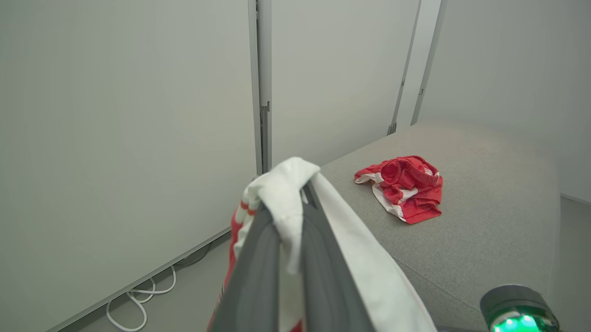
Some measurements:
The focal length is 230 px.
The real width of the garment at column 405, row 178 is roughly 13.8 cm.
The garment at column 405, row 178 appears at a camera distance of 49.0 cm.
